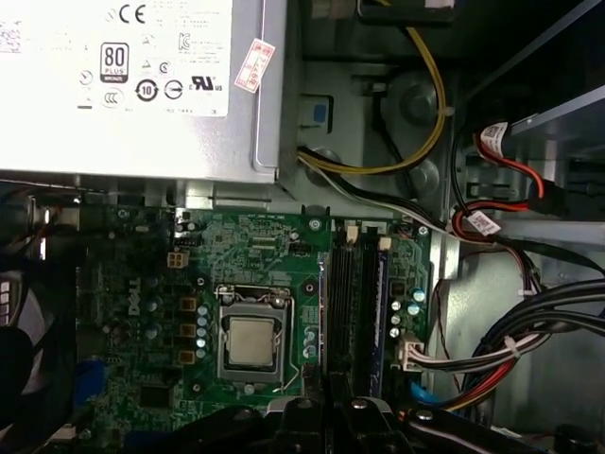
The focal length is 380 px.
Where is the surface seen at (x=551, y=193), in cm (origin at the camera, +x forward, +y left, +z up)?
(17.6, -11.9, 1.8)

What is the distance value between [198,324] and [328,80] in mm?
192

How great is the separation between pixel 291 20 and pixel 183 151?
0.060m

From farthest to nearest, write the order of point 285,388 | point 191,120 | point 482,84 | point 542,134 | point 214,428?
point 285,388
point 482,84
point 542,134
point 191,120
point 214,428

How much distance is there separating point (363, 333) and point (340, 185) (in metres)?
0.099

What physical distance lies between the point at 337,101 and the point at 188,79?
0.167 metres

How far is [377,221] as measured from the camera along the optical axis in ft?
0.829

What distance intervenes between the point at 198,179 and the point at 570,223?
13.2cm

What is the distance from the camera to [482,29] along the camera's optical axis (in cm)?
19.4

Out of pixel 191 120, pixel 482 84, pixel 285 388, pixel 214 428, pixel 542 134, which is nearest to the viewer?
pixel 214 428

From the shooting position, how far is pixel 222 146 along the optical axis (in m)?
0.113

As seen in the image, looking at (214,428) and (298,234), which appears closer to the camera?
(214,428)

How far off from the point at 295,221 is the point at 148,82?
154 millimetres

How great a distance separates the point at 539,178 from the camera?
17.6 centimetres

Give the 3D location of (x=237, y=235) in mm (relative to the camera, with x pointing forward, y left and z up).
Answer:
(256, 43, -2)

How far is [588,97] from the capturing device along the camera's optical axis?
138 mm

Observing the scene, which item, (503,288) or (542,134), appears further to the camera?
(503,288)

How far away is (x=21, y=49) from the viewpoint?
0.370ft

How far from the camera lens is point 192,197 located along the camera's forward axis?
26.1 centimetres

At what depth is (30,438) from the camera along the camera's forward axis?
0.184 metres

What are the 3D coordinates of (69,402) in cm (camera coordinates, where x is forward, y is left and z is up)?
(20.7, 13.0, -9.5)

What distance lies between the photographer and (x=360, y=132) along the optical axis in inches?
10.27

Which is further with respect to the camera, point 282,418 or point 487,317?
point 487,317
